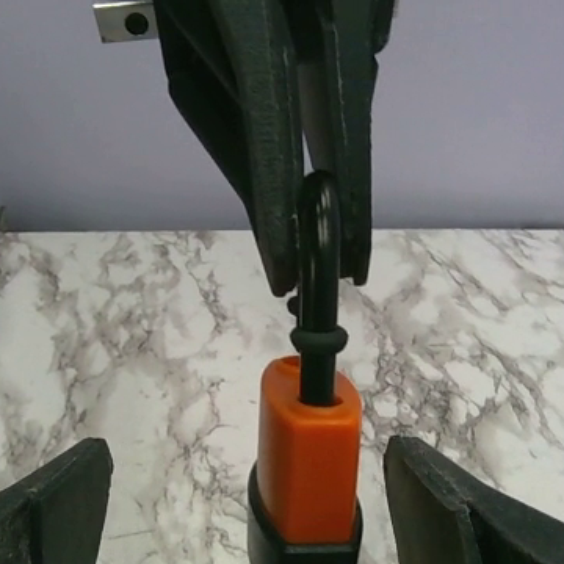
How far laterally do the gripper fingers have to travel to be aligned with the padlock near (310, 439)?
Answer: Estimate: 1.3 cm right.
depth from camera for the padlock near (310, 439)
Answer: Depth: 11.3 cm.
